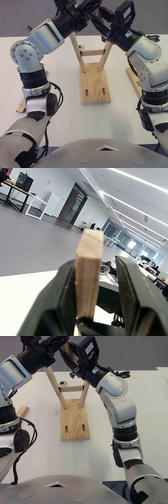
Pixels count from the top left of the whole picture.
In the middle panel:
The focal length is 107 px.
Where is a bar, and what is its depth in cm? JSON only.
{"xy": [88, 272], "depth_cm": 7.2}
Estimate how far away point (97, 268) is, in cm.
7.2
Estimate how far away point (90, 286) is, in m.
0.08
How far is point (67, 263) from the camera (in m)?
0.08
